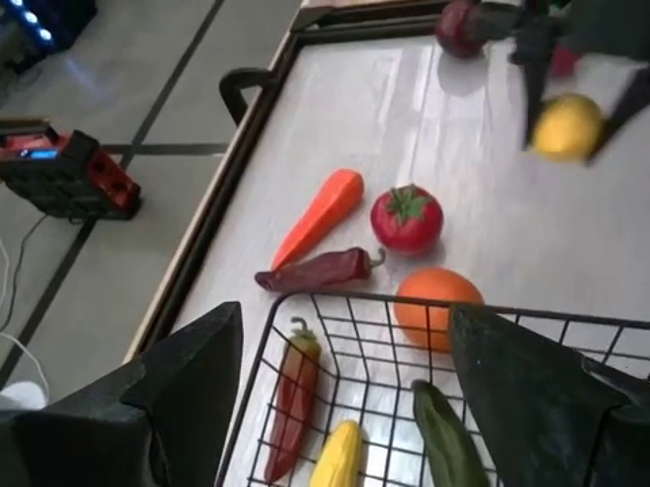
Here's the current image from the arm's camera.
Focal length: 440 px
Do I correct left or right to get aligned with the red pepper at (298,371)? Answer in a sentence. The lateral correction needed for the red pepper at (298,371) is to the left.
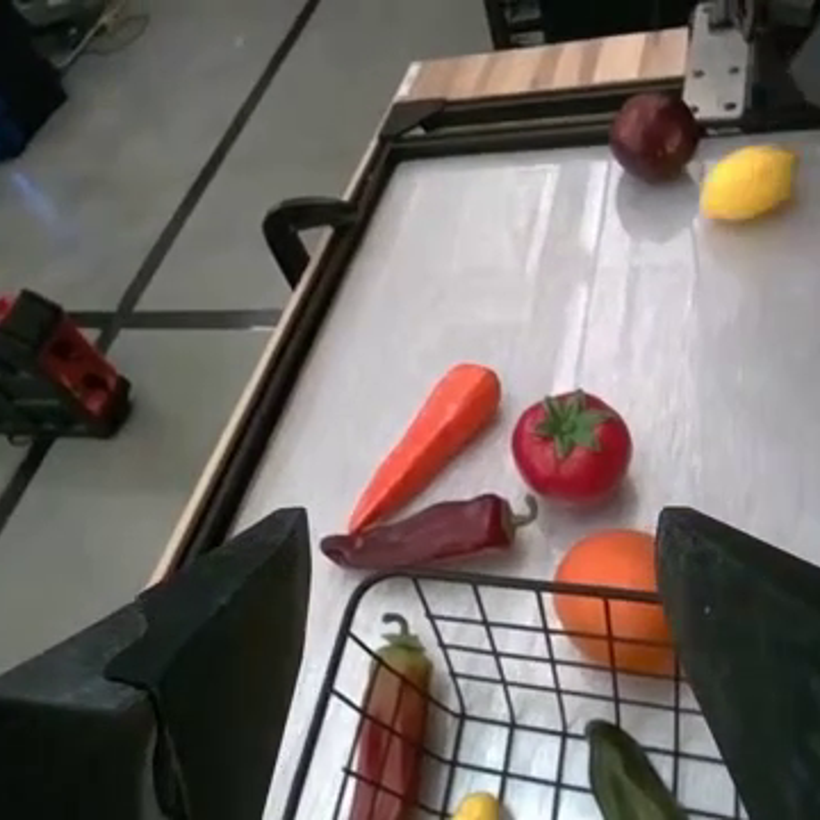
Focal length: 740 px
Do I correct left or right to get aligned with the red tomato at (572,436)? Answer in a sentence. The lateral correction needed for the red tomato at (572,436) is to the right.
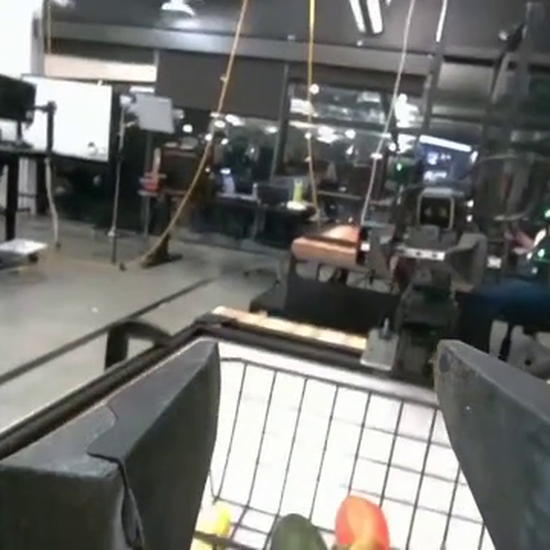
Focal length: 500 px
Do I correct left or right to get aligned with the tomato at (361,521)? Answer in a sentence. The lateral correction needed for the tomato at (361,521) is to the right.
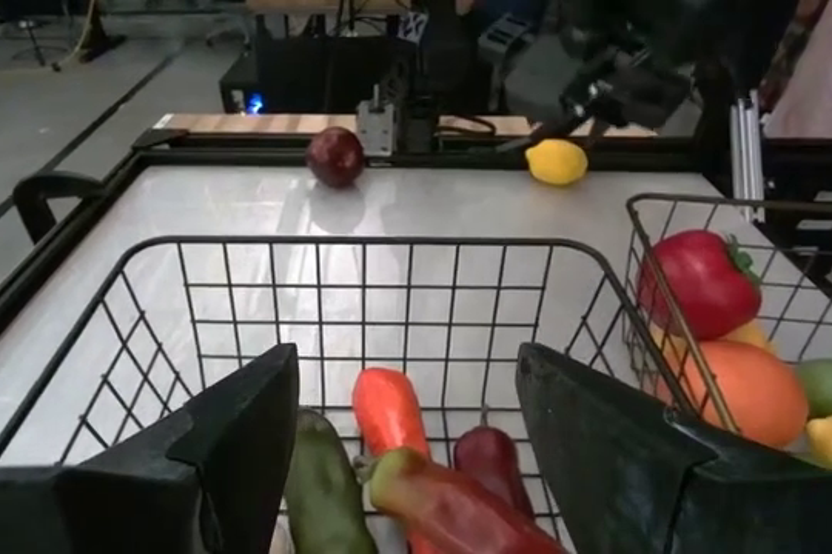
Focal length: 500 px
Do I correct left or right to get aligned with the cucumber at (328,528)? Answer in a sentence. The lateral correction needed for the cucumber at (328,528) is to the left.
